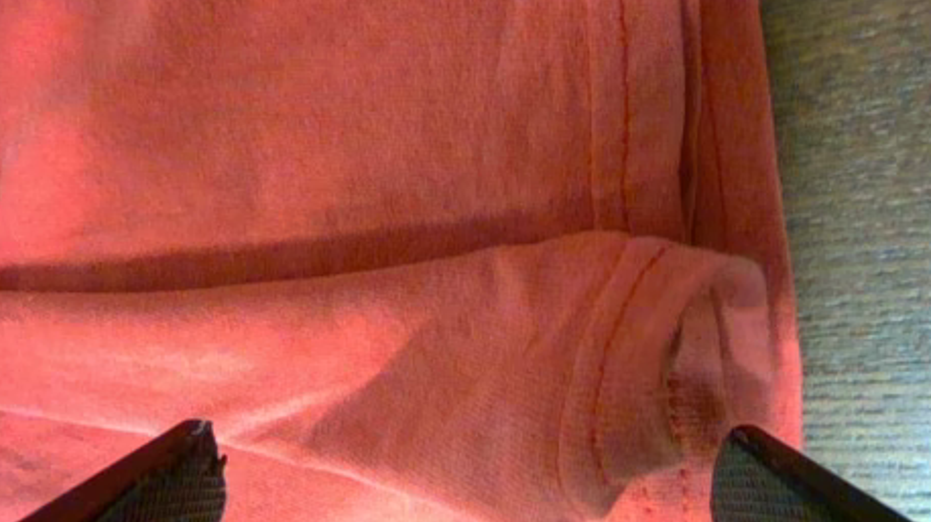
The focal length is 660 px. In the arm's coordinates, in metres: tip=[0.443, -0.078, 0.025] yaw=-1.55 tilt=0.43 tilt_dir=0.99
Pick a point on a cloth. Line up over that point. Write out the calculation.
Cloth: at (291, 163)
Where the gripper would land: (490, 423)
Error right in the image ≈ -0.048 m
Error up in the image ≈ 0.037 m
Image right, in the arm's axes = (cos(yaw), sin(yaw)) = (cos(-1.55), sin(-1.55)) = (0.021, -1.000)
Image up, in the arm's axes = (-sin(yaw), cos(yaw)) = (1.000, 0.021)
Move = error right × image right + error up × image up = -0.048 × (0.021, -1.000) + 0.037 × (1.000, 0.021) = (0.036, 0.049) m
Target = tip + move = (0.443, -0.078) + (0.036, 0.049) = (0.479, -0.029) m
Length of the move = √(0.036² + 0.049²) = 0.061 m
Lined up already (within 0.02 m)? 0.061 ≥ 0.02, so no
